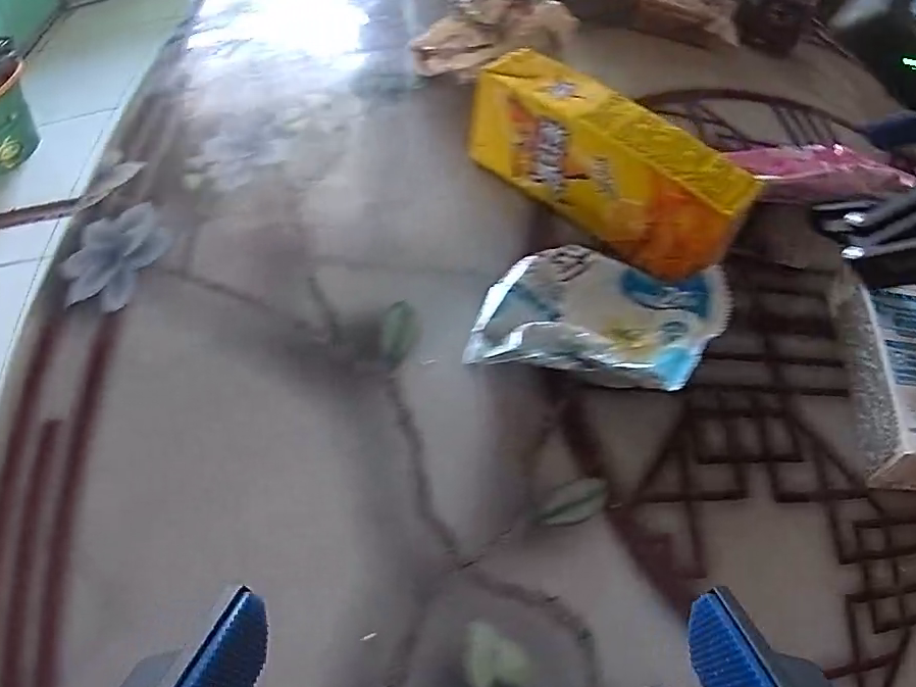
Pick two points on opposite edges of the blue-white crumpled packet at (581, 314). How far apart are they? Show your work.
Real span ≈ 9.1 cm
Edge pixels: (484, 300), (720, 335)
Span in the image = sqrt((720 - 484)^2 + (335 - 300)^2) = 239 px
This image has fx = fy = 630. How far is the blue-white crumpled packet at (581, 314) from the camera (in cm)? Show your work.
Distance from the camera = focal length * real span / span in the image = 630 * 9.1 / 239 = 24.0 cm
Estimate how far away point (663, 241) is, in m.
0.25
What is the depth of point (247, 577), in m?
0.20
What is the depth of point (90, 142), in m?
1.34
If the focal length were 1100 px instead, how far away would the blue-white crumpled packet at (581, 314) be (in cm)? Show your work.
Distance from the camera = focal length * real span / span in the image = 1100 * 9.1 / 239 = 41.9 cm
